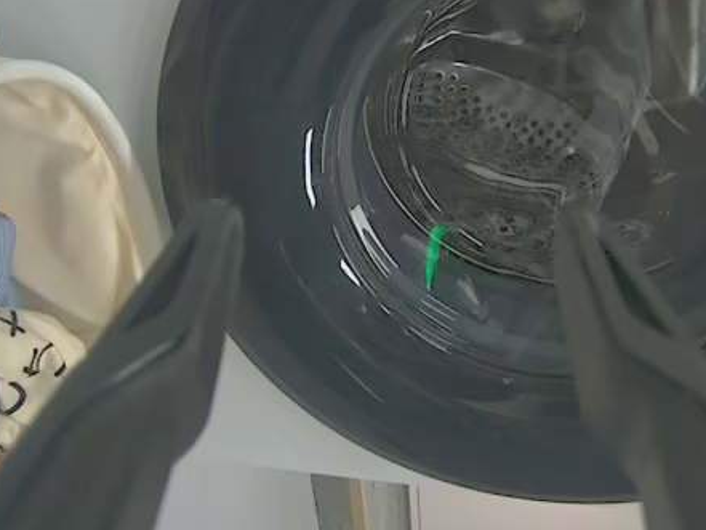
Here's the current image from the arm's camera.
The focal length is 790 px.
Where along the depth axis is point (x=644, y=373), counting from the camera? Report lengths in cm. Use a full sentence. In this image, the depth of point (x=644, y=373) is roughly 7.7 cm.
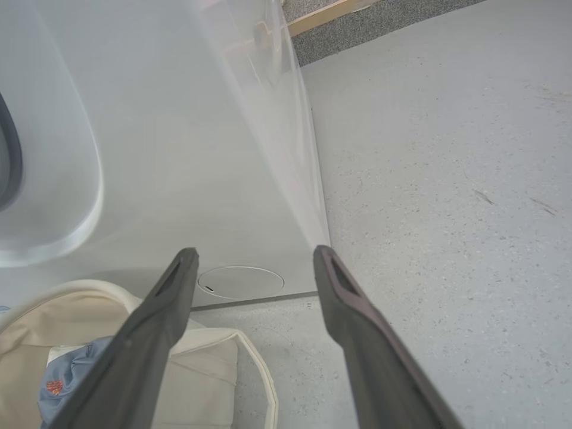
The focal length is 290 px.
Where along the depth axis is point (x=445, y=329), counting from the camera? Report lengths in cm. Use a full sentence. In this image, the depth of point (x=445, y=329) is roughly 35.3 cm.
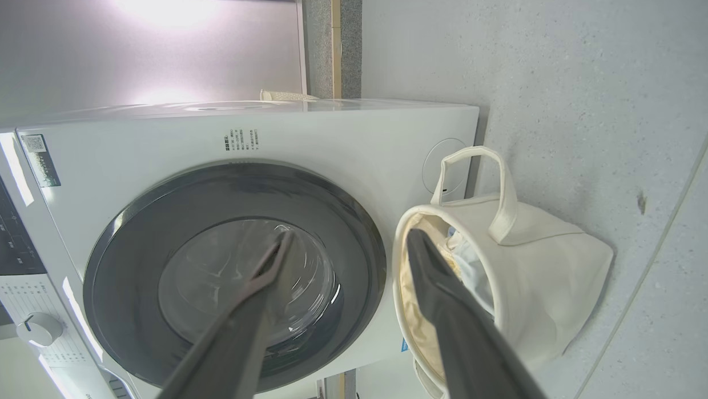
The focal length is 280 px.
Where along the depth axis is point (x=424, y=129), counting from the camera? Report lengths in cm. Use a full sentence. In this image, the depth of point (x=424, y=129) is roughly 49.2 cm.
